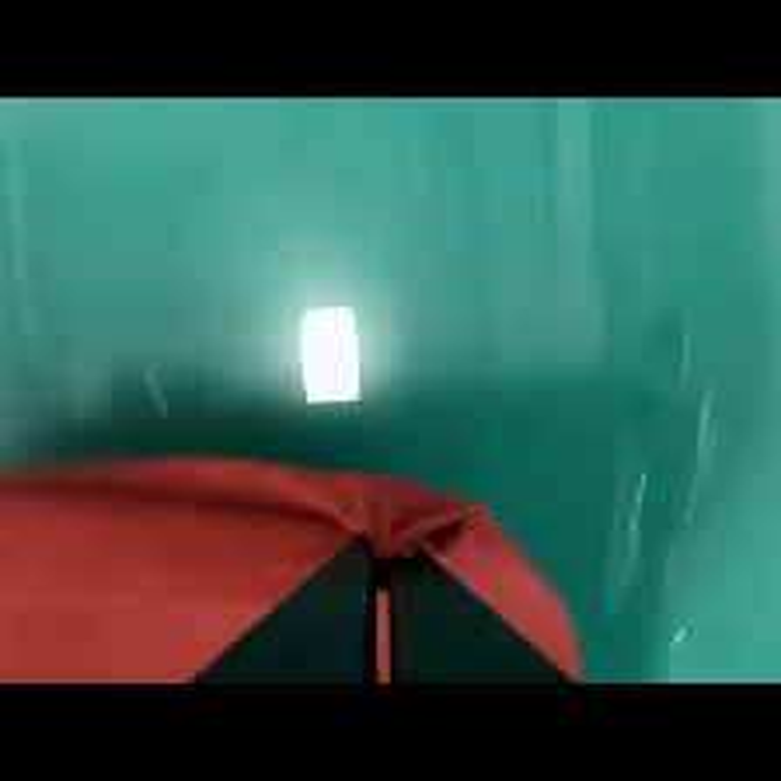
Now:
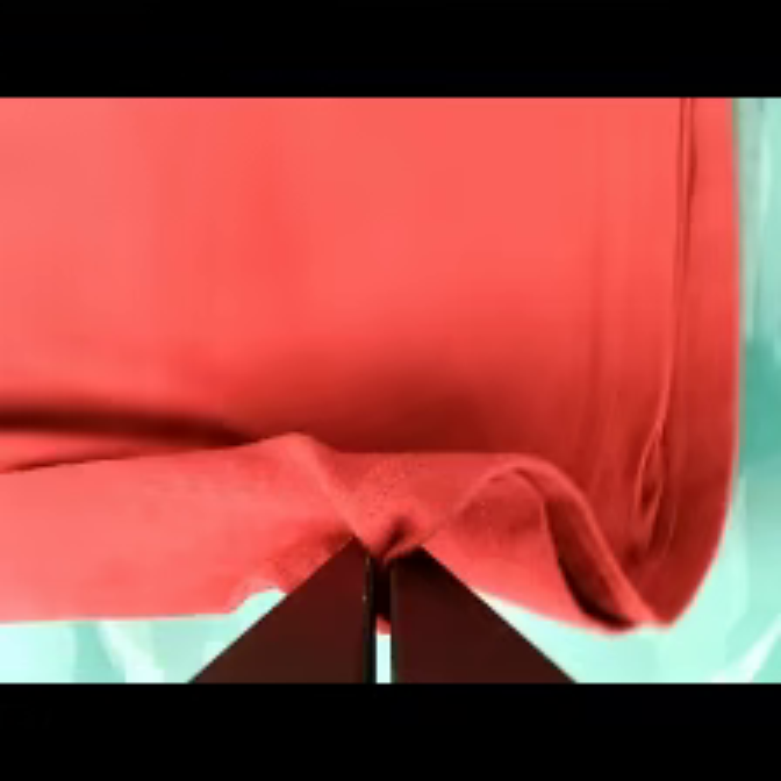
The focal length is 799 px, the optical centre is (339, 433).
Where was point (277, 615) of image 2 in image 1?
on the gripper
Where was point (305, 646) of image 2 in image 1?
on the gripper
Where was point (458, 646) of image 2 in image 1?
on the gripper
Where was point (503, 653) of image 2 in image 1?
on the gripper
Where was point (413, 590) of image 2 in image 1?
on the gripper
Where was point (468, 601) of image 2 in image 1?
on the gripper
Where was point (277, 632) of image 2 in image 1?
on the gripper
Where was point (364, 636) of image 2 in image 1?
on the gripper
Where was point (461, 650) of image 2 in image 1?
on the gripper
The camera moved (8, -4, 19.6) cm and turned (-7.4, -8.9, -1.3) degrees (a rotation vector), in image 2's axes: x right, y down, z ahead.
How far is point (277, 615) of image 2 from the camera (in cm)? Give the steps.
Same point in image 1: it moves with the camera, so can't triangulate
Depth ≈ 12.3 cm
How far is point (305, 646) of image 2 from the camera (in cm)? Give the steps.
Same point in image 1: it moves with the camera, so can't triangulate
Depth ≈ 11.3 cm
